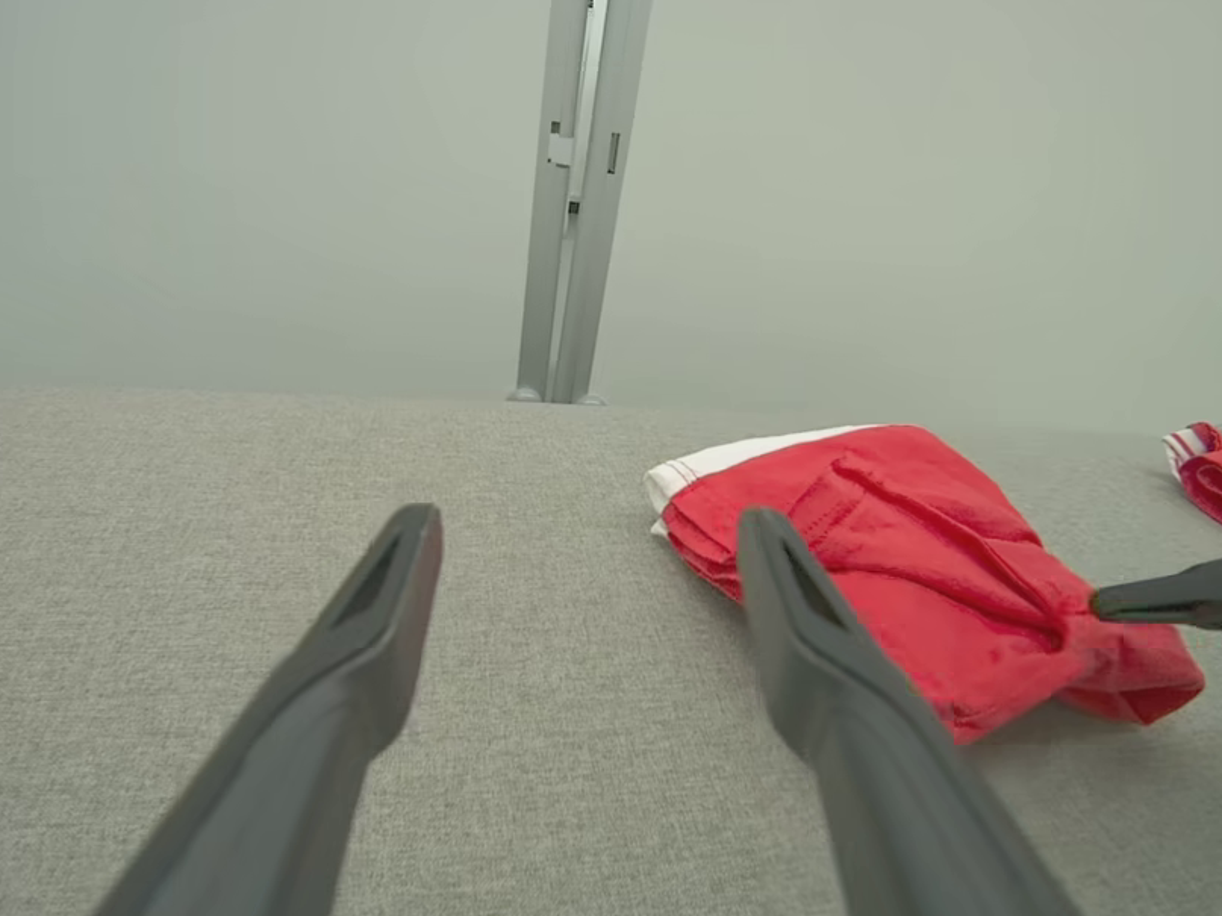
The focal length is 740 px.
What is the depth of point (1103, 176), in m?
0.782
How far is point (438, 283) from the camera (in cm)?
73.2
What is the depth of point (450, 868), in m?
0.200
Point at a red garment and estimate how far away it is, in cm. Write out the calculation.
Position in the image: (966, 600)
Edge pixels: (747, 462), (1153, 720)
Size in pixels = sqrt((1153 - 747)^2 + (720 - 462)^2) = 481 px
True size: about 18.1 cm
Distance = focal length * true size / size in pixels = 740 * 18.1 / 481 = 27.8 cm
